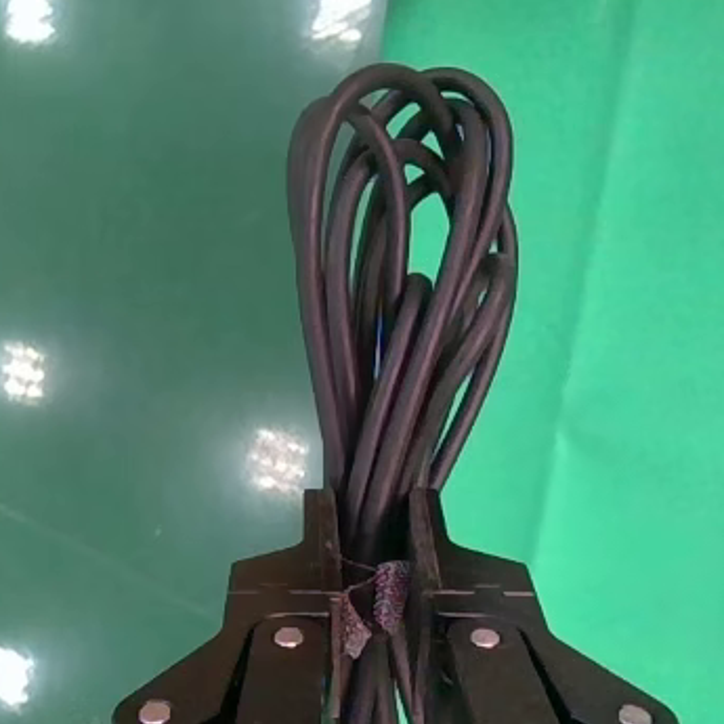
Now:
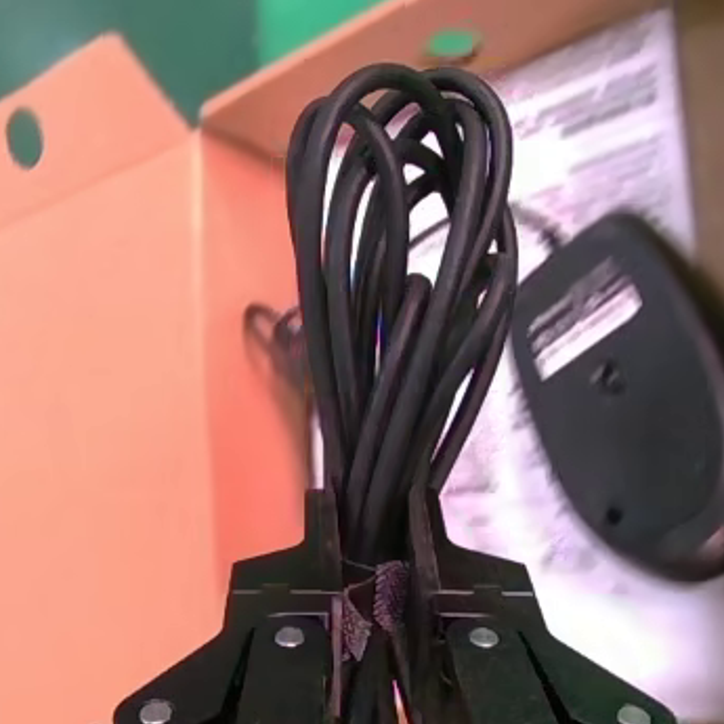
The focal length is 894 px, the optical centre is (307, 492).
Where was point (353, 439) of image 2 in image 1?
on the gripper
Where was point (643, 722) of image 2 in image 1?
on the gripper
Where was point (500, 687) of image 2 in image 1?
on the gripper
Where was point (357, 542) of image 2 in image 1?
on the gripper
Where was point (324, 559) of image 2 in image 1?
on the gripper
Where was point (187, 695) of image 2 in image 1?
on the gripper
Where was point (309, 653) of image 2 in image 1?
on the gripper
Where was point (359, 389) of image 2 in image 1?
on the gripper
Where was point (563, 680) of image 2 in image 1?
on the gripper
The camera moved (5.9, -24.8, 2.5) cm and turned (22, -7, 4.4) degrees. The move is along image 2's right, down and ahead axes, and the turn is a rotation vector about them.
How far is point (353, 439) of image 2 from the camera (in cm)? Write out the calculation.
In image 1: it moves with the camera, so can't triangulate
Estimated depth: about 15.3 cm
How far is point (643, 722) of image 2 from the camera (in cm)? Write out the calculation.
In image 1: it moves with the camera, so can't triangulate
Estimated depth: about 10.5 cm
